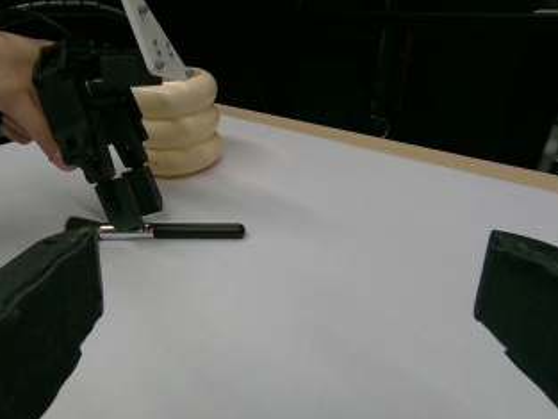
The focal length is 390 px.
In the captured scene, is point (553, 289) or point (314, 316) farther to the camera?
point (314, 316)

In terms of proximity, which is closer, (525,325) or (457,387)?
(525,325)

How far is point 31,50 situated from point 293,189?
0.243 metres

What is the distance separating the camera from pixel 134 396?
194 mm

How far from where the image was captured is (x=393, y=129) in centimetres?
192.6

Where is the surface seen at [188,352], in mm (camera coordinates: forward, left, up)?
(218, 52, -82)

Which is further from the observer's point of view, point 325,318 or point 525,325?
point 325,318

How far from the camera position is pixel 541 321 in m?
0.078

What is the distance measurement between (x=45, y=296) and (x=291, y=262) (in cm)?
23.2

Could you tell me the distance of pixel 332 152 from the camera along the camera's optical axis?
0.463 metres

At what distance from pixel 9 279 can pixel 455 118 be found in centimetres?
177.0

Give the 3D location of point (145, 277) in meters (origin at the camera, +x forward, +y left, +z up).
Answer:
(0.274, 0.097, -0.049)

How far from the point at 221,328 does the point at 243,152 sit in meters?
0.276

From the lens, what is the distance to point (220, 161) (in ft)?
1.466

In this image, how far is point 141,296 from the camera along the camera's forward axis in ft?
0.840

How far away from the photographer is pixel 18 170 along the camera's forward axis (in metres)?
0.441

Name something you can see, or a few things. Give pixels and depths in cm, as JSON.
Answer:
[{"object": "brush", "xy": [193, 230], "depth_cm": 31.0}]

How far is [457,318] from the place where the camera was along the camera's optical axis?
24.1 centimetres
